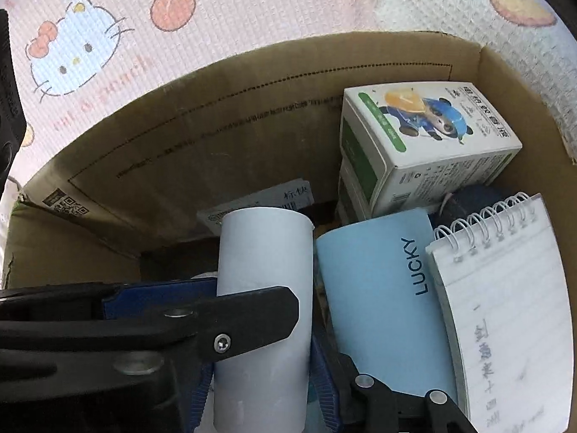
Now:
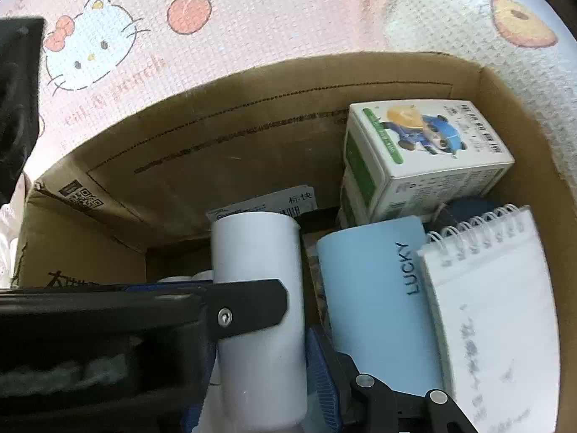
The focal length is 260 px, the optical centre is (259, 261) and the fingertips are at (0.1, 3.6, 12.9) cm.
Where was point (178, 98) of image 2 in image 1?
[158, 92]
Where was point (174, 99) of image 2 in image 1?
[155, 94]
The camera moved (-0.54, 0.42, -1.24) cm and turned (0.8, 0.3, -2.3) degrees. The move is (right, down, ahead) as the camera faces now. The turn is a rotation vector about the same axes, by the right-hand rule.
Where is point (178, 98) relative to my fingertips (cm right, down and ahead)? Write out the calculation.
Match in image 1: (158, 92)
Lens distortion: too large to triangulate
Depth ≈ 11.3 cm
Right of the camera ≈ -4.4 cm
Down from the camera ≈ -8.7 cm
From the fingertips = (right, down, depth) − fingertips = (-4.4, -8.7, 11.3) − (0.1, 3.6, 12.9) = (-4.5, -12.3, -1.6) cm
Is that point where the fingertips would close? no
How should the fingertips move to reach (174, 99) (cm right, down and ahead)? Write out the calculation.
Match in image 1: (155, 94)
Lens distortion: too large to triangulate
Depth ≈ 11.4 cm
Right of the camera ≈ -4.6 cm
Down from the camera ≈ -8.8 cm
From the fingertips = (right, down, depth) − fingertips = (-4.6, -8.8, 11.4) − (0.1, 3.6, 12.9) = (-4.7, -12.4, -1.5) cm
Is that point where the fingertips would close? no
